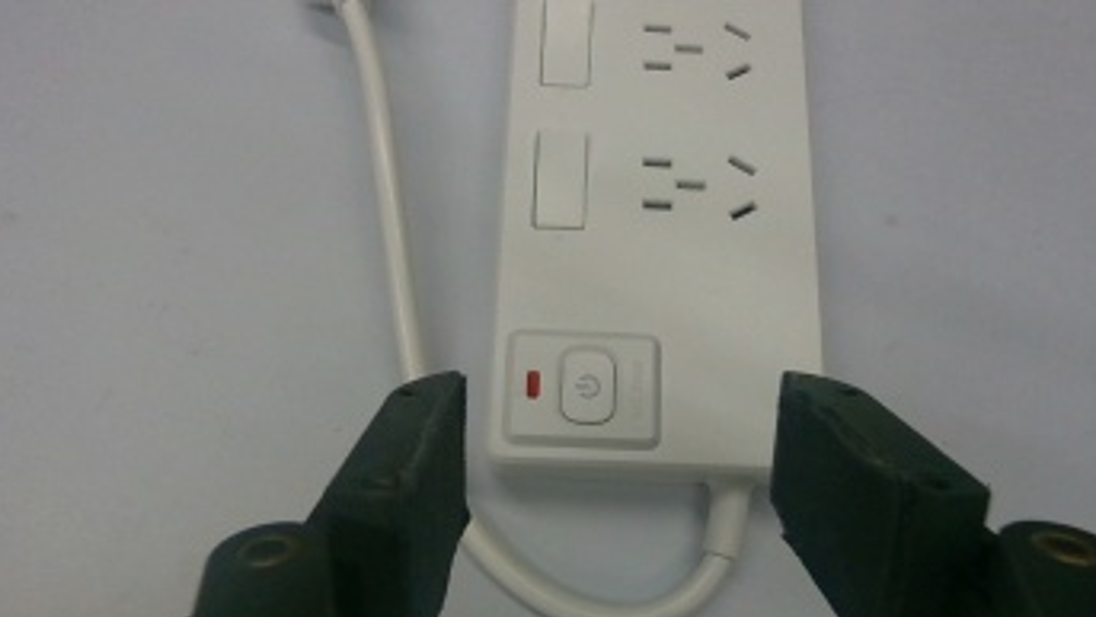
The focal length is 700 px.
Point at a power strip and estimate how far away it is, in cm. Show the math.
Location: (656, 321)
Opposite edges: (504, 233), (814, 242)
Apparent size = sqrt((814 - 504)^2 + (242 - 233)^2) = 310 px
Physical size ≈ 8.1 cm
Depth = focal length * physical size / apparent size = 700 * 8.1 / 310 = 18.3 cm
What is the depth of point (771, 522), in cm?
18.9
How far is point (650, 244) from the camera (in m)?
0.181
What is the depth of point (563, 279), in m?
0.178
